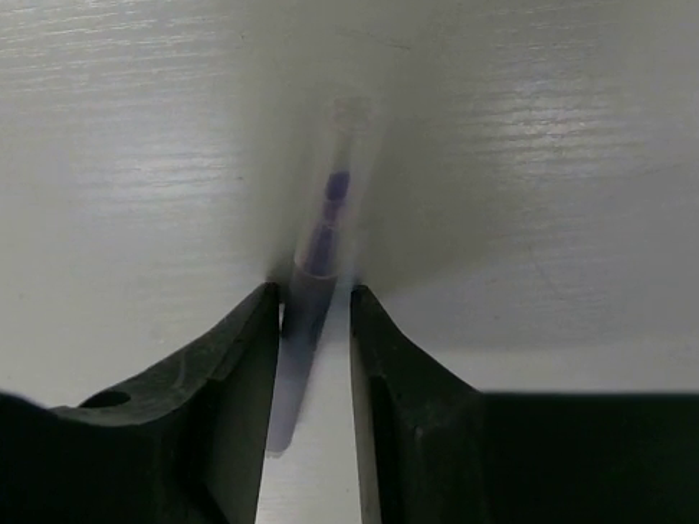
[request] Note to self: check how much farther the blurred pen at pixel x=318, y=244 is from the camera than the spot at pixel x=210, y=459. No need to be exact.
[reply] 6 centimeters.
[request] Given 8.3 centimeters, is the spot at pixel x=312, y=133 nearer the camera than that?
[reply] No.
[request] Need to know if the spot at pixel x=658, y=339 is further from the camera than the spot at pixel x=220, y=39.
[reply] Yes.
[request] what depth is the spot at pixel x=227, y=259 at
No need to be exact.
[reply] 14 centimeters.
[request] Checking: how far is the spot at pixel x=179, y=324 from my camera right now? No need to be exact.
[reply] 15 centimeters.
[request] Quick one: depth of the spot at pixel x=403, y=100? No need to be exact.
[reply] 11 centimeters.
